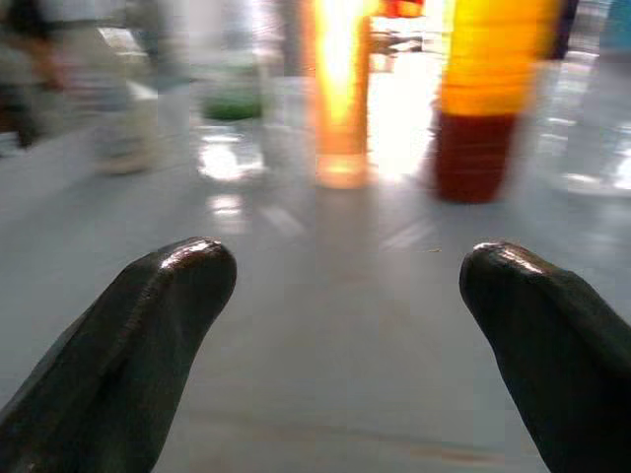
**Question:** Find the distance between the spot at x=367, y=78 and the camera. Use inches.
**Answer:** 11.3

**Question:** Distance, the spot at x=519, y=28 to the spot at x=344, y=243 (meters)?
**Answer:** 0.162

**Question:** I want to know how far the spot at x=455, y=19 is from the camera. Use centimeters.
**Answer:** 25.1

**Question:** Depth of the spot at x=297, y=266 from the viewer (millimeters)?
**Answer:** 228

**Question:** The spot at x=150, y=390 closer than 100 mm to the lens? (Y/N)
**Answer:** Y

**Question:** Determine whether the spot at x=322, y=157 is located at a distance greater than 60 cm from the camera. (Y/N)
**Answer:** N

